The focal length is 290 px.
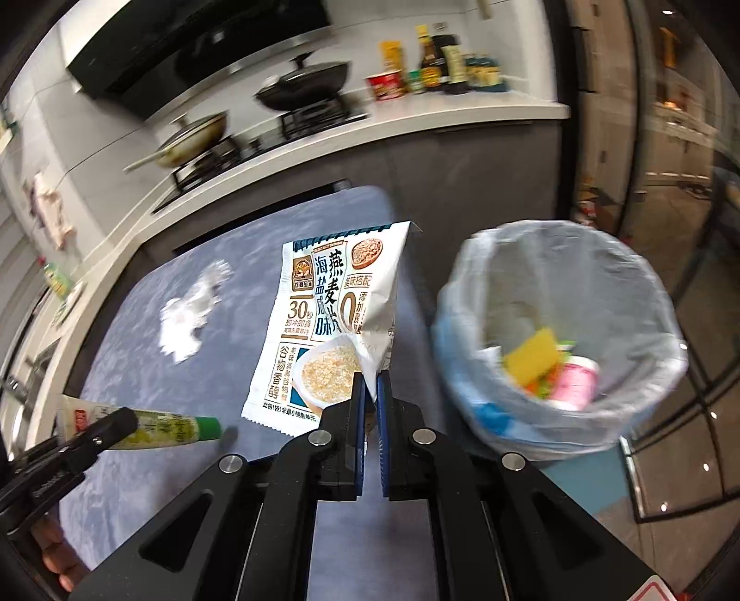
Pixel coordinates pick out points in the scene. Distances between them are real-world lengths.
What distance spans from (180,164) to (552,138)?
1.151m

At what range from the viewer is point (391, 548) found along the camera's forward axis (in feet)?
0.452

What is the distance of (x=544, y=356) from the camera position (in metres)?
0.353

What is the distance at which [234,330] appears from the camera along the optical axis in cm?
31.2

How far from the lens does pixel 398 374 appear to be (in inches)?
8.88

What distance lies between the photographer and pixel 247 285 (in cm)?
36.4

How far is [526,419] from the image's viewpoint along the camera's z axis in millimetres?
184

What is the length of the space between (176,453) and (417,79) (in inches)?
45.67

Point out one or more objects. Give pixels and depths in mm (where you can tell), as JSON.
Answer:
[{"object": "tube", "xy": [153, 427], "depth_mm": 146}, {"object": "clear bag", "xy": [467, 296]}, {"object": "white oatmeal sachet", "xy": [323, 323], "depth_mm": 146}]

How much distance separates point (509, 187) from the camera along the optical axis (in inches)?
27.50

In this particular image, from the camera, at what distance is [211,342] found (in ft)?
1.021

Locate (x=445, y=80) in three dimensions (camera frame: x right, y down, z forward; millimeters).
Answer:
(229, -716, 656)

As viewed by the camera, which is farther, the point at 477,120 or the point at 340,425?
the point at 477,120

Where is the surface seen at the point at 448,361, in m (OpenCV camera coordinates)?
(0.068, 0.045, 0.245)

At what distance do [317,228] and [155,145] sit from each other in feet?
3.898

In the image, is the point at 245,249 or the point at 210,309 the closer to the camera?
the point at 210,309

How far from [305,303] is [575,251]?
325mm

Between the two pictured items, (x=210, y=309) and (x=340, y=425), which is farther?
(x=210, y=309)
